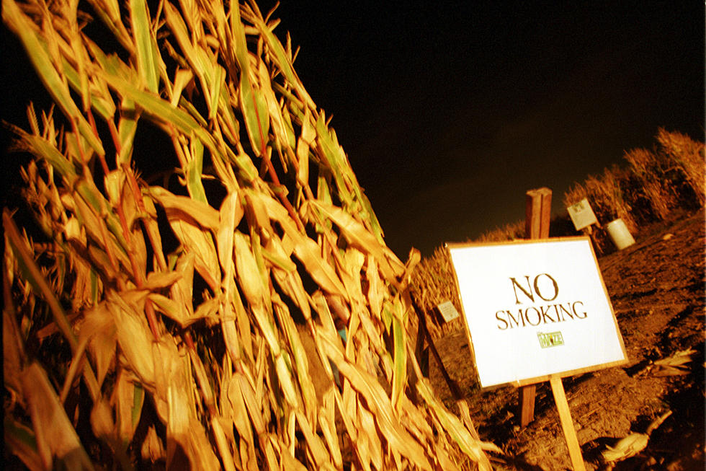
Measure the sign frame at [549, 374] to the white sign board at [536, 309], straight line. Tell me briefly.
Around 0.7 feet, point to point.
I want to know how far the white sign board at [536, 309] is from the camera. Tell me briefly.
Roughly 4.4 feet from the viewpoint.
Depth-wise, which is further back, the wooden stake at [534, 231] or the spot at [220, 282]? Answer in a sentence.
That's the wooden stake at [534, 231].
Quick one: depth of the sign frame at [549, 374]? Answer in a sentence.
Its depth is about 4.3 feet.
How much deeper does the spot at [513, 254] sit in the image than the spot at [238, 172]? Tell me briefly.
Something like 1.6 feet.
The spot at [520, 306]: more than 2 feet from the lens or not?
yep
